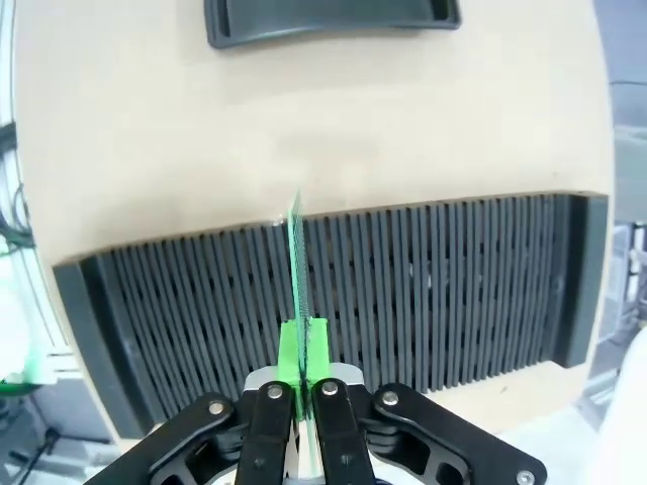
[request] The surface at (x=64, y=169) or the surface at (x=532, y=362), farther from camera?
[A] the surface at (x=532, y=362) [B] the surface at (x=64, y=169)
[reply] A
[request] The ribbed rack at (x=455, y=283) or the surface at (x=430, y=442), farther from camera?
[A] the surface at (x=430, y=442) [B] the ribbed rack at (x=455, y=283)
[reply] B
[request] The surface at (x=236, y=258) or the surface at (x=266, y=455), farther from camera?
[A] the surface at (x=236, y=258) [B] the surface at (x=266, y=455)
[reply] A
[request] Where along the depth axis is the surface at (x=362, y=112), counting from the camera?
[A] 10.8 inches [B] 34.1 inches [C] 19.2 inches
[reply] A
